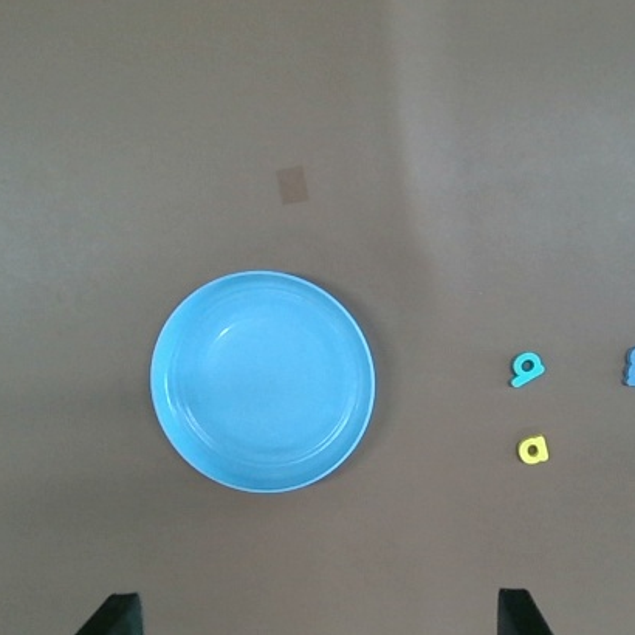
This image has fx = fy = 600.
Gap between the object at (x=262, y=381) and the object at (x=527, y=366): 12.6 cm
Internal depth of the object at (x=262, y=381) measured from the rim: 2.0 cm
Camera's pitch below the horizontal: 83 degrees
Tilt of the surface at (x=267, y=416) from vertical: 90 degrees
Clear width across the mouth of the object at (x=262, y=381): 18.7 cm
